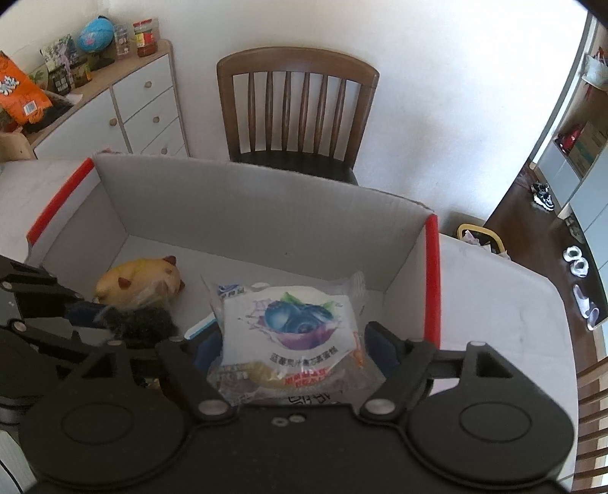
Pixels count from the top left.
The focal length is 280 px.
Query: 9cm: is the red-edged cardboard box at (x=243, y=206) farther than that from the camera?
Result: Yes.
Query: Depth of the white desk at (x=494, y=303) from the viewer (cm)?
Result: 25.1cm.
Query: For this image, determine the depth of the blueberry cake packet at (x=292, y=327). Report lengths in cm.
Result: 11.3cm.
